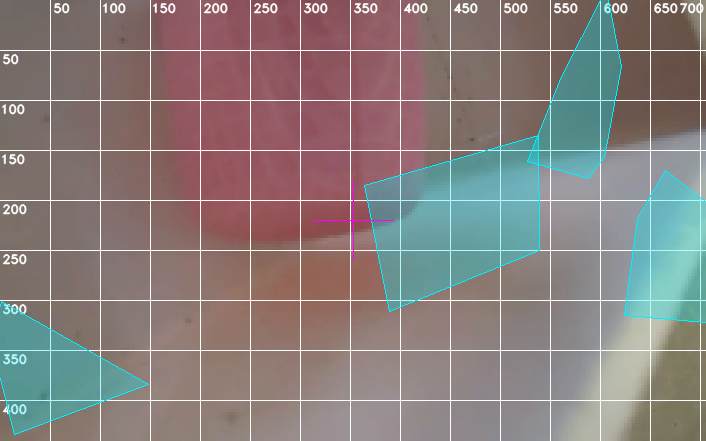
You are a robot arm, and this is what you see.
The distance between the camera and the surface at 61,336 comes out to 7 centimeters.
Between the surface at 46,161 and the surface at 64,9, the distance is 3 centimeters.
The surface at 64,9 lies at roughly 8 centimeters from the camera.
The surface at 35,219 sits 7 centimeters from the camera.
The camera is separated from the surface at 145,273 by 8 centimeters.
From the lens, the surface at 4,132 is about 7 centimeters away.
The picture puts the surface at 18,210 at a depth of 7 centimeters.
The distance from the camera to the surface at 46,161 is 7 centimeters.
